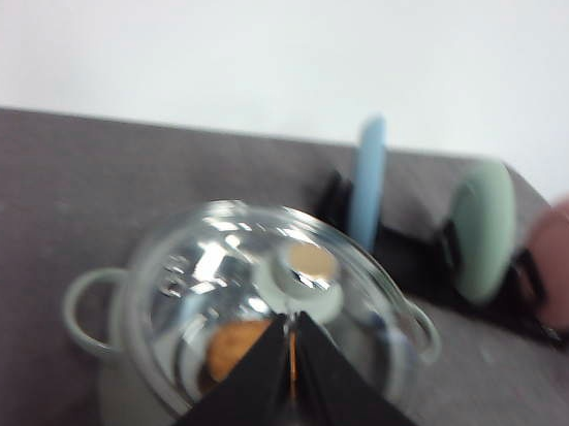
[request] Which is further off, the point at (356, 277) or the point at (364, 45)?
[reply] The point at (364, 45).
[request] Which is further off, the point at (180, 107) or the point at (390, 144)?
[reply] The point at (390, 144).
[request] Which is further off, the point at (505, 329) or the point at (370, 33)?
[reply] The point at (370, 33).
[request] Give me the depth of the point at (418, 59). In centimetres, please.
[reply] 86.1 centimetres.
